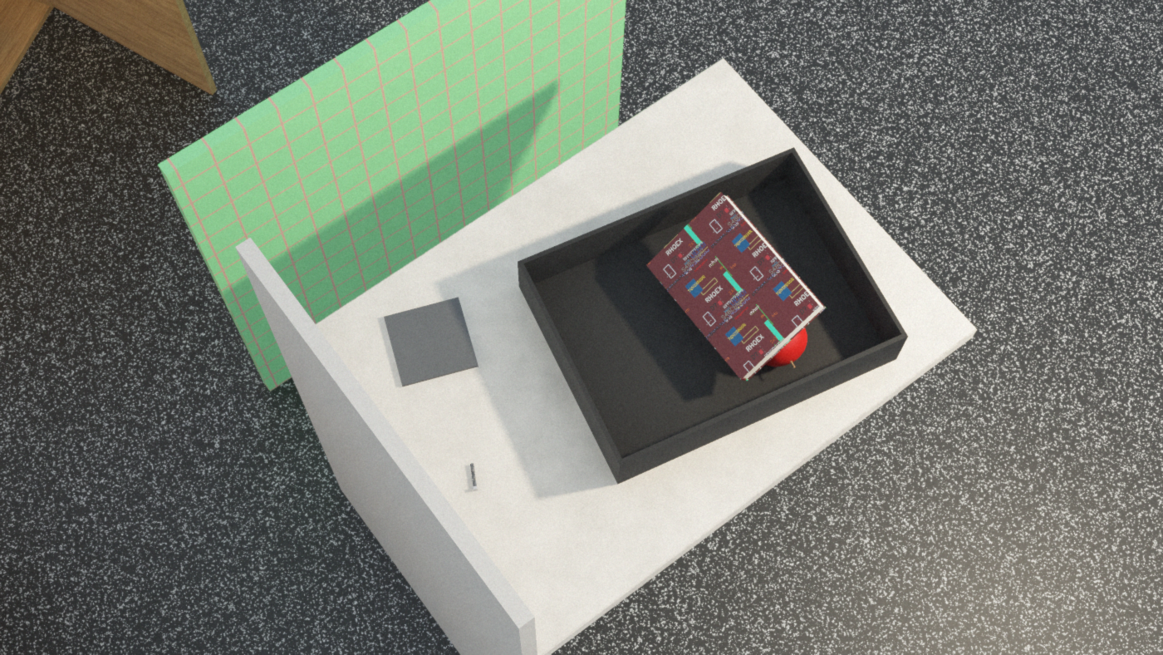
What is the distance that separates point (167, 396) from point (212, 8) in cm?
79.8

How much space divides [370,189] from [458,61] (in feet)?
0.831

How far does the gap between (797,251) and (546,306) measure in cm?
34.3

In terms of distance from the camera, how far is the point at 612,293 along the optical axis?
2003 millimetres

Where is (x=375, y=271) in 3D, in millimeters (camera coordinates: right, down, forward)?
(-340, -93, 2521)

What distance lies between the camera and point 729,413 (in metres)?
1.860

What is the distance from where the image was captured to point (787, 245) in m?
2.034

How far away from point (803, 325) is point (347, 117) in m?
0.696

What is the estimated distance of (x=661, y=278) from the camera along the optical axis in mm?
1951

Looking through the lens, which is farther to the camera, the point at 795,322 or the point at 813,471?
the point at 813,471

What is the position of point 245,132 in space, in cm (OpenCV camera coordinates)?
(-43.4, -25.2, 197.1)

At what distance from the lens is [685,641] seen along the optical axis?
8.047ft

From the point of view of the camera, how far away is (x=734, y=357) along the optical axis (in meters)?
1.898

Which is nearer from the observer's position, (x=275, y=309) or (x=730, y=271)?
(x=275, y=309)

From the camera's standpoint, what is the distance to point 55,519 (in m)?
2.523

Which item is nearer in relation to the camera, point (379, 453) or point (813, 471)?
point (379, 453)

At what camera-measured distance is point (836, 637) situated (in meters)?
2.458

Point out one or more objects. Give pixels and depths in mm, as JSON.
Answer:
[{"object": "book", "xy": [735, 287], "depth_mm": 1906}]
